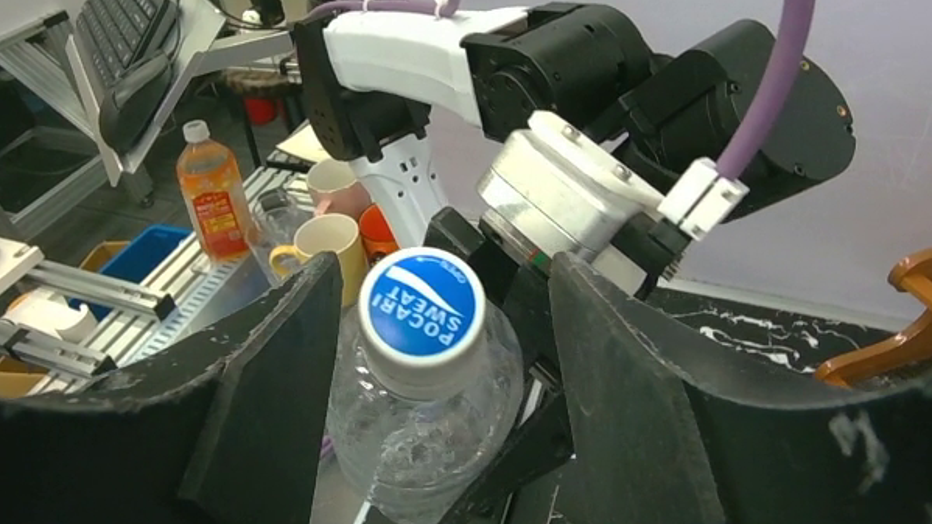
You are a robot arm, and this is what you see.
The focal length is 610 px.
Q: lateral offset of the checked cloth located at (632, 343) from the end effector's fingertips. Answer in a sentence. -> There isn't a checked cloth in this view.
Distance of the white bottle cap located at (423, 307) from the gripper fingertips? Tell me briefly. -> 1.6 centimeters, roughly.
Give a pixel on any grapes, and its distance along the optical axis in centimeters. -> This photo doesn't show any grapes.
